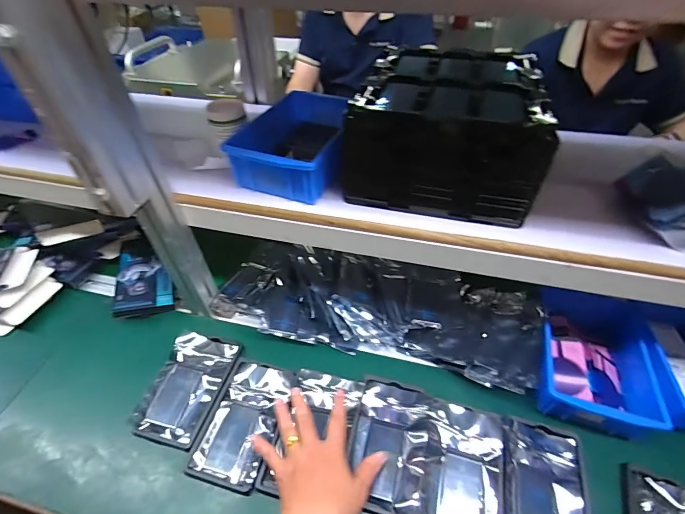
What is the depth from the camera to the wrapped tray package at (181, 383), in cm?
51.8
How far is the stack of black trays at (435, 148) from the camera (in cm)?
47.4
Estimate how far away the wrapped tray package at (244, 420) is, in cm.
48.6
